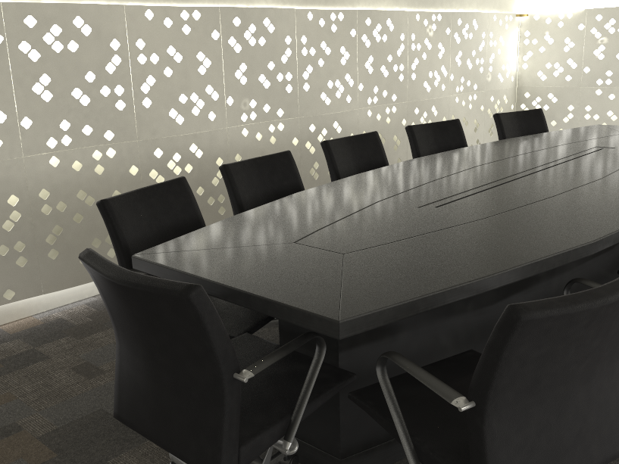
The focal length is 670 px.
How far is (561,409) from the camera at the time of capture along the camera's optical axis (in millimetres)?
1297

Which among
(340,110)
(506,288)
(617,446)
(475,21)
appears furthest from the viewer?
(475,21)

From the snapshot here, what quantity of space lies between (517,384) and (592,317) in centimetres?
18

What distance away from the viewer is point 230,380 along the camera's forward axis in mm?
1364

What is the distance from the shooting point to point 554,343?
120cm

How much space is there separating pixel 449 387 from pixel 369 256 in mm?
522

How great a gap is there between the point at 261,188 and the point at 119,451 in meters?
1.15

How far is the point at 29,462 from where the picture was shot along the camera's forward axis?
79.3 inches

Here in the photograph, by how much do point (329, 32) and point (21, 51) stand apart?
6.74 ft

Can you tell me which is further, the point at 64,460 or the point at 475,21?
the point at 475,21

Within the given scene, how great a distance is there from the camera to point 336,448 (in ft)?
6.11

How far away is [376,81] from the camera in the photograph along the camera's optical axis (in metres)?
4.76

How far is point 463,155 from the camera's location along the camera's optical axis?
3.22 m

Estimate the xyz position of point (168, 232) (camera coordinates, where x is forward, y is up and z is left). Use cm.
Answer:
(226, 0, 48)

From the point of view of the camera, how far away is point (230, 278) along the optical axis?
160 cm

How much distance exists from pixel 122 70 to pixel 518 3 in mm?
4316

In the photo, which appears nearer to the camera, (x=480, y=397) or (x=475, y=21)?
(x=480, y=397)

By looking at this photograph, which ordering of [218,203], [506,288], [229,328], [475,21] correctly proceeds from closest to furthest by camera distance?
[229,328] → [506,288] → [218,203] → [475,21]

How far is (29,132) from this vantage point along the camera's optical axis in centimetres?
296

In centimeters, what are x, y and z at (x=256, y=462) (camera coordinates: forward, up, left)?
(158, -54, 13)

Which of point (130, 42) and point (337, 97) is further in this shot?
point (337, 97)

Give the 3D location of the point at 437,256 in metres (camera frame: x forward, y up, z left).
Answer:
(1.71, -0.06, -0.32)

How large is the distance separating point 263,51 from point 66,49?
1234 mm
